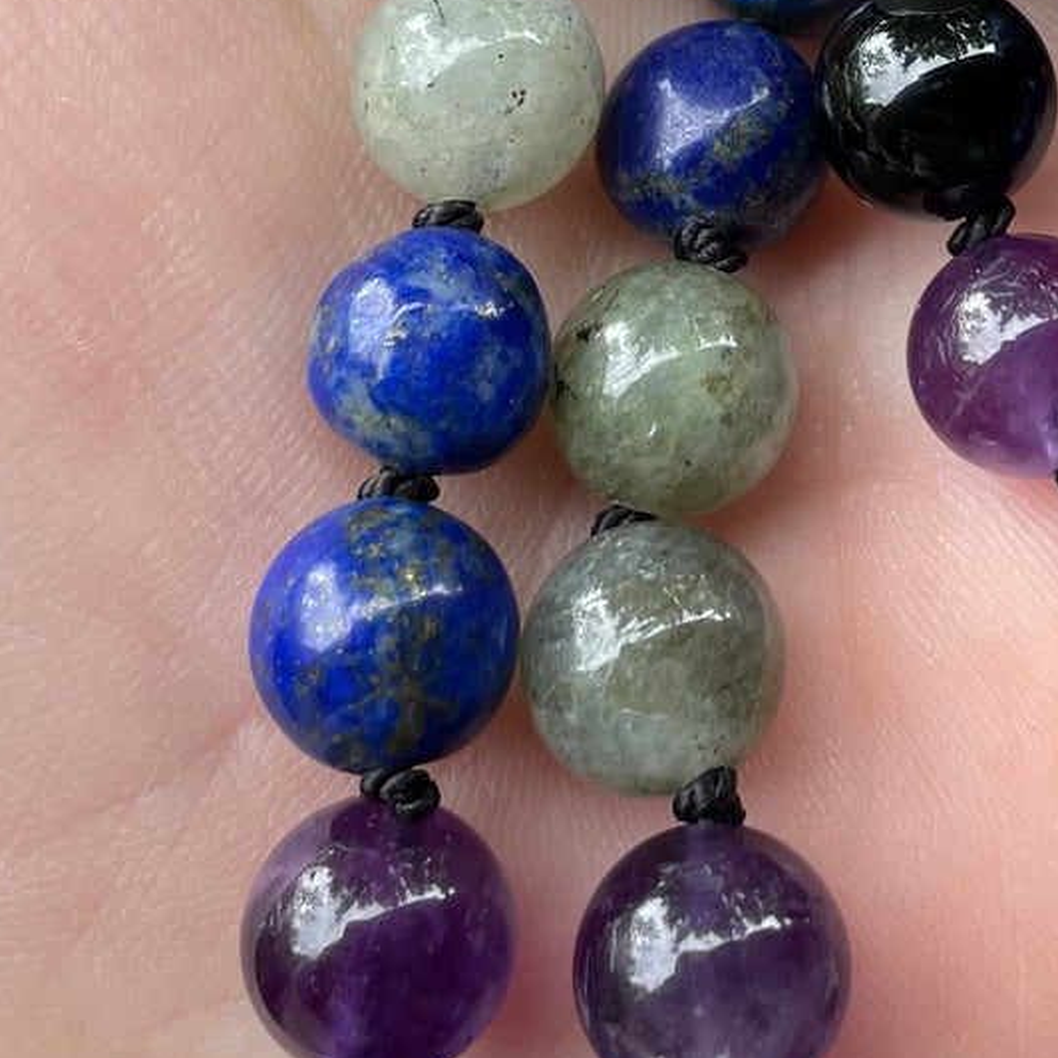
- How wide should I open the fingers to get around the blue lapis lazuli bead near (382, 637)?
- 1.0 centimetres
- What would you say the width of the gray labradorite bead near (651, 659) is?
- 1.0 centimetres
